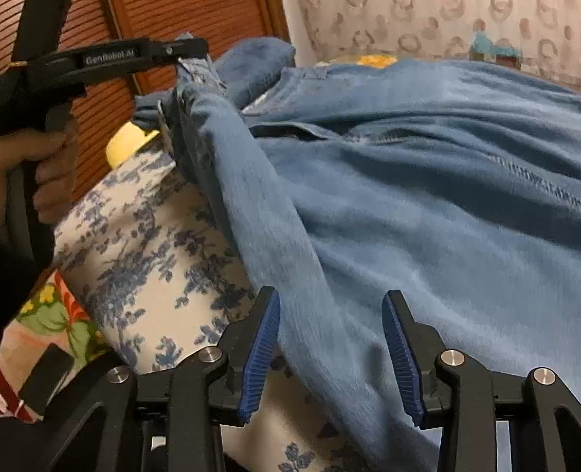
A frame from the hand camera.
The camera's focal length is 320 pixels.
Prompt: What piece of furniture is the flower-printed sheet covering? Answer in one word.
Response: Bed

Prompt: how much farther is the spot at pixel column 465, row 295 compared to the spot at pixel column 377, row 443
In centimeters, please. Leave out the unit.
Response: 3.8

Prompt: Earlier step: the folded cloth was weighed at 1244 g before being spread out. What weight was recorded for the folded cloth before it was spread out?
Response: The folded cloth weighed 1244 g.

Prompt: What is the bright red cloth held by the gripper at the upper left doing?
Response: The cloth is blue, not red; it's being lifted.

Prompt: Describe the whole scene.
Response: A large blue cloth lies across a bed with a pale sheet printed with small dark flowers. A black gripper at the upper left is lifting part of the cloth, while two black gripper jaws show at the bottom. Brown slatted wood and some yellow items can be seen in the background.

